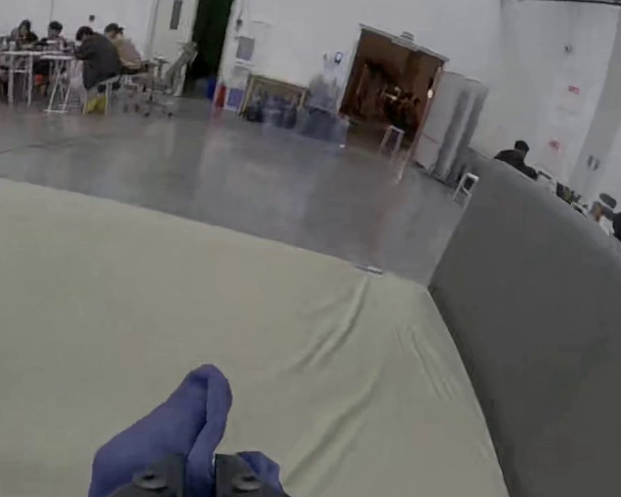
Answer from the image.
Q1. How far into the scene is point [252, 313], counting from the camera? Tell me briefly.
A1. About 0.9m.

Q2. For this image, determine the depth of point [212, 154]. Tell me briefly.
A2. Somewhere near 3.9m.

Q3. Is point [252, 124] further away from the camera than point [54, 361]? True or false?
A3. True.

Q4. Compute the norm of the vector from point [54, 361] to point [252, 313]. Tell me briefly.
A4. I'd say 0.5m.

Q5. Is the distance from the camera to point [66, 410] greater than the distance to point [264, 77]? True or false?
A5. False.

